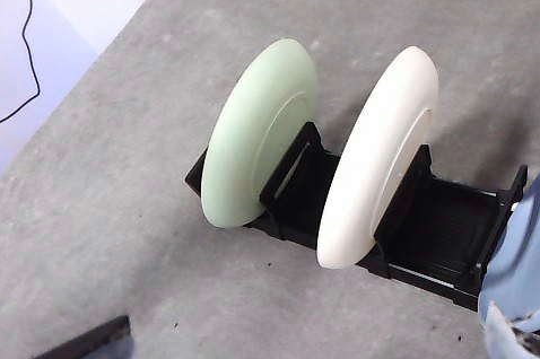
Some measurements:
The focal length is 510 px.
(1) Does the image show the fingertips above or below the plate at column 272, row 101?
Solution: Below
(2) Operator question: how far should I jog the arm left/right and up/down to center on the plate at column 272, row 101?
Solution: Left by 36 mm / up by 18 mm
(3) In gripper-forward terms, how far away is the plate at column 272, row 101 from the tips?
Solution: Around 343 mm
